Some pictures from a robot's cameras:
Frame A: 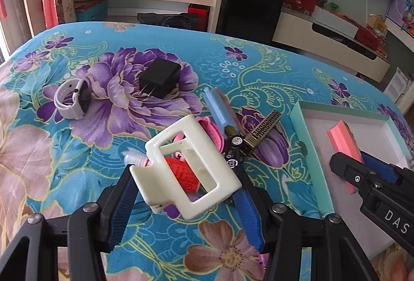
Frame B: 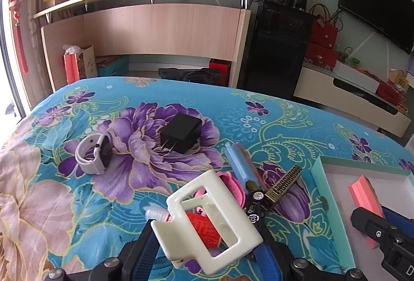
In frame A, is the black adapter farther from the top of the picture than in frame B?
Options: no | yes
no
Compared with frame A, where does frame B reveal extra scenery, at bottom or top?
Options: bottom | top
top
